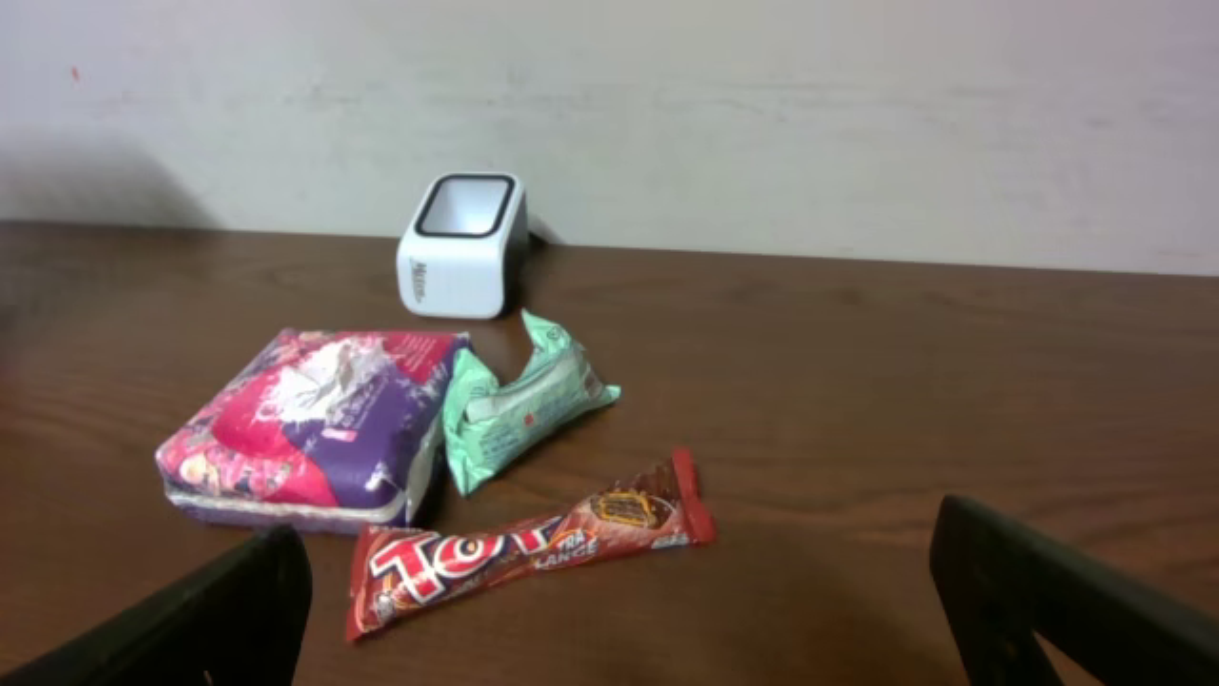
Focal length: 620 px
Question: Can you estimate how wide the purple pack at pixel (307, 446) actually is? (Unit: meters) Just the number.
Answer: 0.13

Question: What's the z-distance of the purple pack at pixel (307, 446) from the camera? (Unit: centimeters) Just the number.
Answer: 29

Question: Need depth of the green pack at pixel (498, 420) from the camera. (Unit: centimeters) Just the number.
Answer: 33

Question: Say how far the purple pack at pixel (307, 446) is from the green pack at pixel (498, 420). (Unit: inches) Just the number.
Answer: 4

